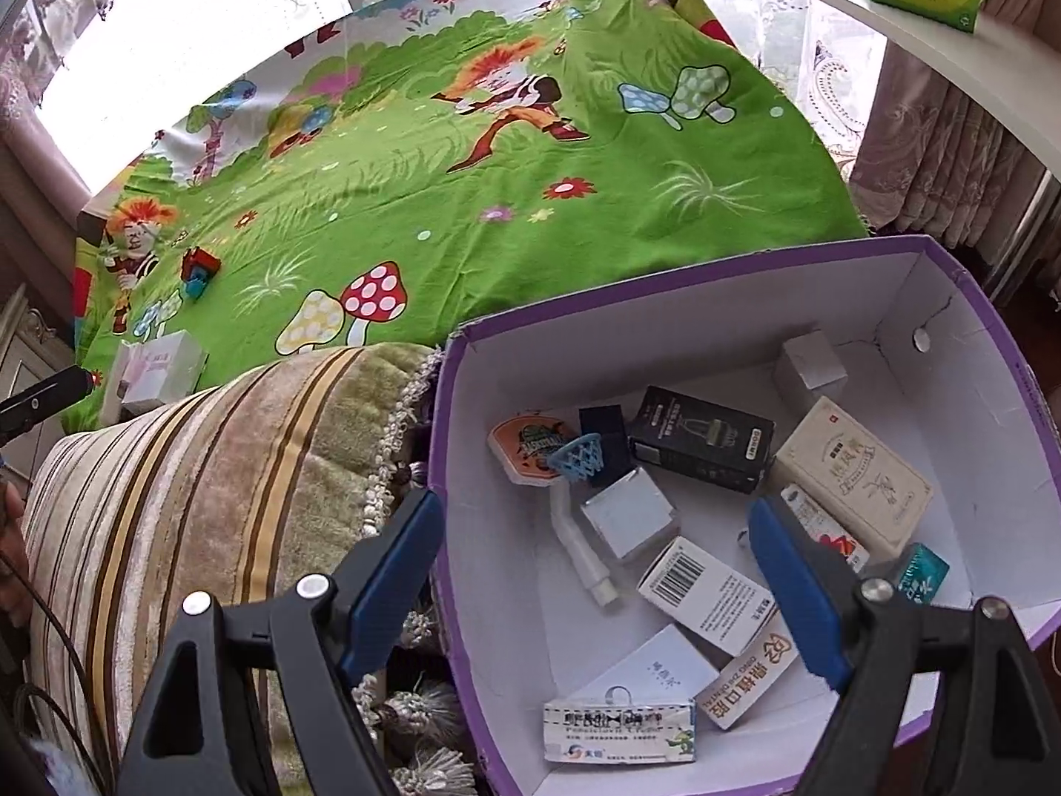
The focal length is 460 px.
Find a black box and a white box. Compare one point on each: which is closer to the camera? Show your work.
Black box: at (687, 435), depth ~ 26.2 cm
White box: at (687, 582), depth ~ 21.8 cm
Compare the depths: 21.8 < 26.2
Answer: white box
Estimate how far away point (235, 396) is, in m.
0.165
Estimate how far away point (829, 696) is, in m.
0.194
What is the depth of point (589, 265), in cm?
24.9
